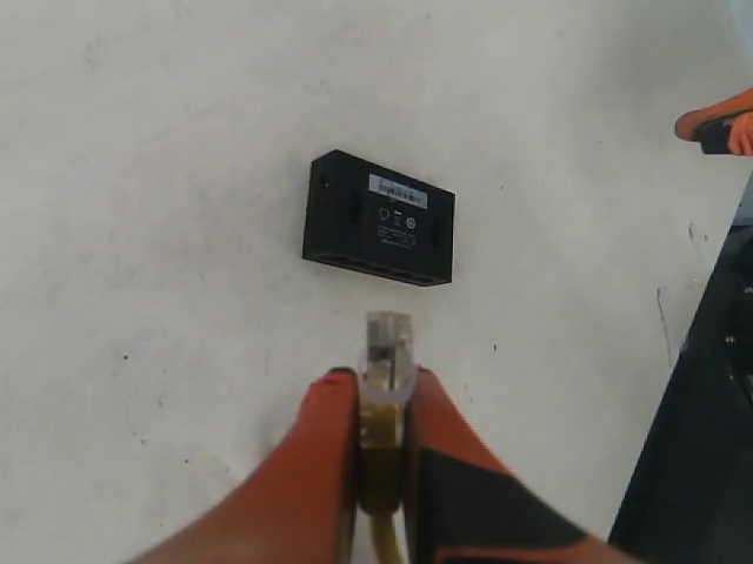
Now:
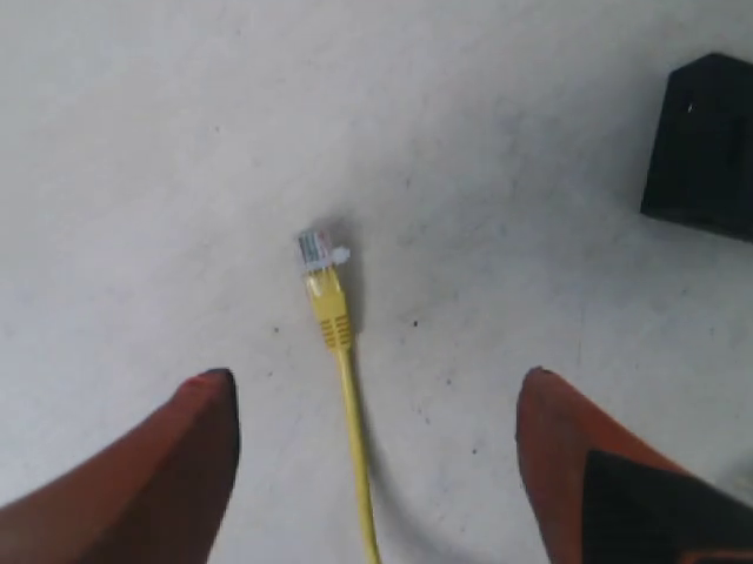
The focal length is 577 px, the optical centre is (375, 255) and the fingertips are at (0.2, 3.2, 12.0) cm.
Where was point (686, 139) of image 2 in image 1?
[326, 205]
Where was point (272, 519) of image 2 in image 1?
out of view
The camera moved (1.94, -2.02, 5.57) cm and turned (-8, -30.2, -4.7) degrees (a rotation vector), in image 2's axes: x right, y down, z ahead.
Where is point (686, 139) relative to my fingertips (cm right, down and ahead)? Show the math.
In image 1: (326, 205)
Lens distortion: small, but the parallax is too slight for a reliable depth
Depth ≈ 19.9 cm
Right of the camera = (x - centre x) × depth / focal length = (686 - 375) × 19.9 / 577 = 10.7 cm
Down from the camera = (y - centre y) × depth / focal length = (139 - 255) × 19.9 / 577 = -4.0 cm
From the fingertips = (right, down, depth) - fingertips = (10.7, -4.0, 19.9) - (0.2, 3.2, 12.0) = (10.5, -7.2, 7.9) cm
Between the fingers? no
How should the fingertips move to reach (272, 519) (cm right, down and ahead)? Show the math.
In image 1: out of view, so can't triangulate
Depth ≈ 19.3 cm
Right of the camera = (x - centre x) × depth / focal length = (272 - 375) × 19.3 / 577 = -3.4 cm
Down from the camera = (y - centre y) × depth / focal length = (519 - 255) × 19.3 / 577 = 8.8 cm
From the fingertips = (right, down, depth) - fingertips = (-3.4, 8.8, 19.3) - (0.2, 3.2, 12.0) = (-3.6, 5.6, 7.3) cm
Between the fingers? no
